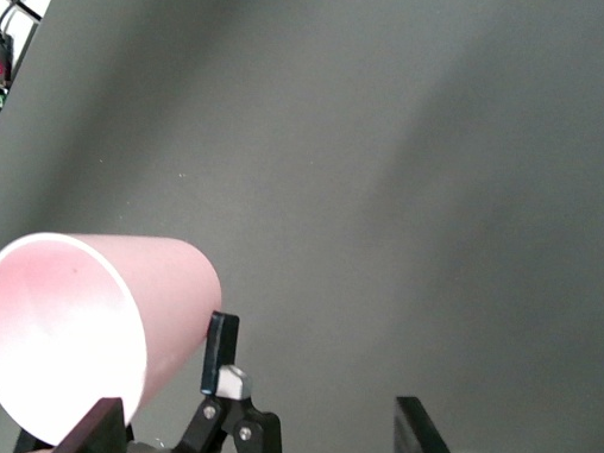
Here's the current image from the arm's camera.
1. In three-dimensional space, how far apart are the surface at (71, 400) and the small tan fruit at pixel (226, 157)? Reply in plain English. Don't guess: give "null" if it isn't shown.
null
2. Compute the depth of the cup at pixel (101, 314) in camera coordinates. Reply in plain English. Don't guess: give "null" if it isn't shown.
Along the camera's viewing axis, the cup at pixel (101, 314) is 20.1 cm out.
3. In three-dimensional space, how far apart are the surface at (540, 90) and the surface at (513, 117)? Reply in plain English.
The vector from the surface at (540, 90) to the surface at (513, 117) has a length of 3.5 cm.
